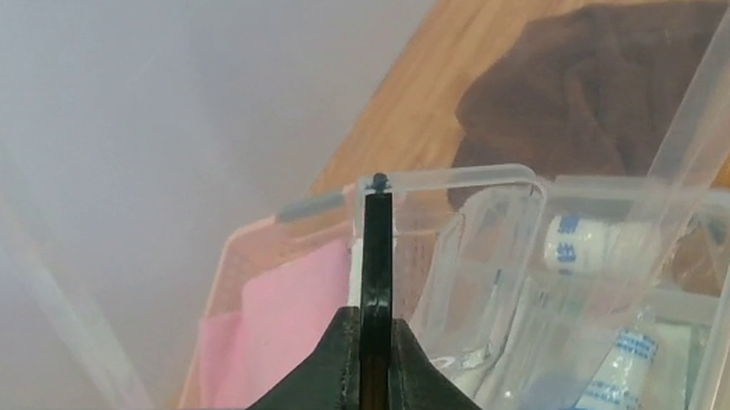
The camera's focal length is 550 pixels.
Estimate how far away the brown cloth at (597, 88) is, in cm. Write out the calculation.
True size ≈ 19.4 cm
Edge pixels: (467, 90), (687, 87)
Apparent size = √((687 - 467)² + (90 - 87)²) = 220 px
Depth = focal length × true size / apparent size = 550 × 19.4 / 220 = 48.5 cm
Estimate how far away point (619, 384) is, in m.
0.231
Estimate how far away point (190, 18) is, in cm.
55.3
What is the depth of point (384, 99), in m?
0.704
